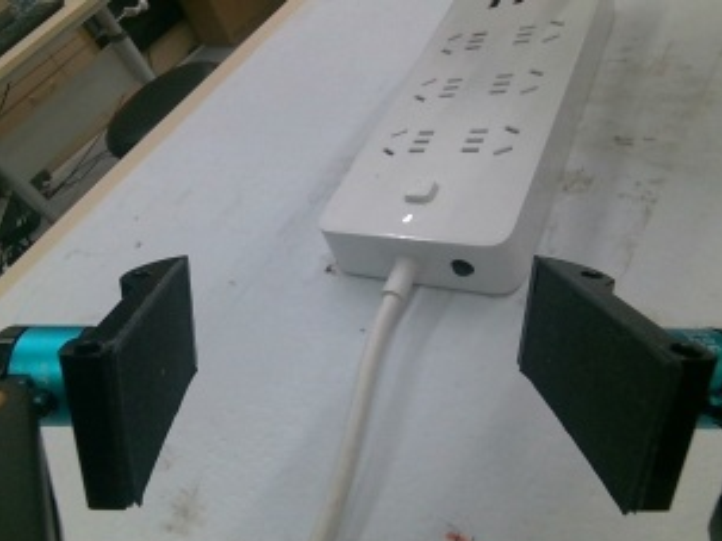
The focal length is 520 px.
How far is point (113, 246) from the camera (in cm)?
35.8
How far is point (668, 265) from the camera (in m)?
0.187
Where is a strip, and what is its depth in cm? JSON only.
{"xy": [475, 132], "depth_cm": 23.1}
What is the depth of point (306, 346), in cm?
23.1
